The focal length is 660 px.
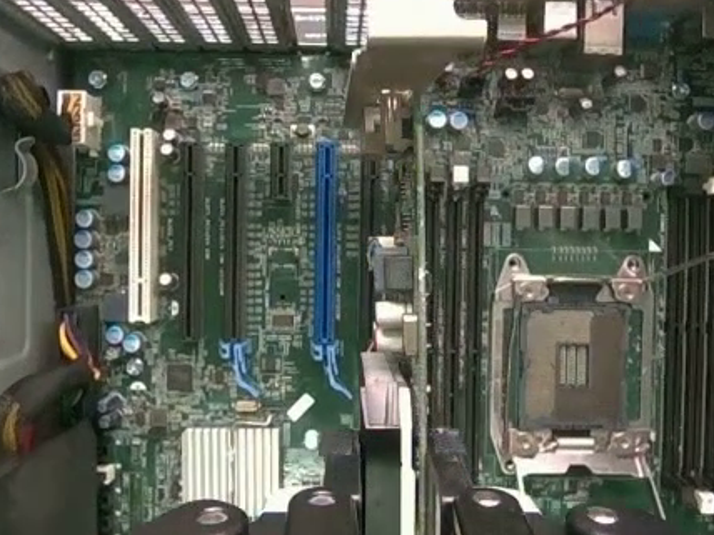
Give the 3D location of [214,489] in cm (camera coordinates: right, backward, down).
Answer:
(-6.5, -29.9, 10.0)

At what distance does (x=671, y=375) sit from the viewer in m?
0.305

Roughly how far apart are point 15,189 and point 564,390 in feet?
0.828

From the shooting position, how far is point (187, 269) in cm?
29.5

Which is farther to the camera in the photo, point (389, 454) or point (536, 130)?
point (536, 130)

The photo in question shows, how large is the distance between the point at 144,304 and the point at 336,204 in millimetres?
96

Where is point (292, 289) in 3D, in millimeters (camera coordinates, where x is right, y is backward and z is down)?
(-29, -303, 10)

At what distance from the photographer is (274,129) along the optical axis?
300 millimetres

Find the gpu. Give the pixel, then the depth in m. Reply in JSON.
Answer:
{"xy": [384, 394], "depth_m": 0.143}

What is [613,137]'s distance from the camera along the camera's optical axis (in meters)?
0.304

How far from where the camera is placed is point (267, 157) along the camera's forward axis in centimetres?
30.0

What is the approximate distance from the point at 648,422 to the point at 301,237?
18.4 centimetres

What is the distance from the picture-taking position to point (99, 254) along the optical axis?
29.9cm

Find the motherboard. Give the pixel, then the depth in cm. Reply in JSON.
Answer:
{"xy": [261, 294], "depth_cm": 30.3}

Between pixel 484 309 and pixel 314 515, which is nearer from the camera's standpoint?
pixel 314 515

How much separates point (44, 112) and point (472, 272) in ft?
0.619

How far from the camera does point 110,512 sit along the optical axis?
304 mm

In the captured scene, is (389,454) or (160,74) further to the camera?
(160,74)

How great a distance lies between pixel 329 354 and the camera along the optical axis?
29.2 centimetres
